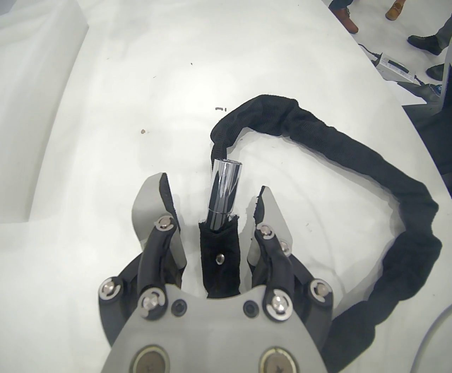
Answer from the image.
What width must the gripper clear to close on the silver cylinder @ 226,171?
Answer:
roughly 1.6 cm
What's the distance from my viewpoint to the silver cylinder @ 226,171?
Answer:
roughly 10.7 cm
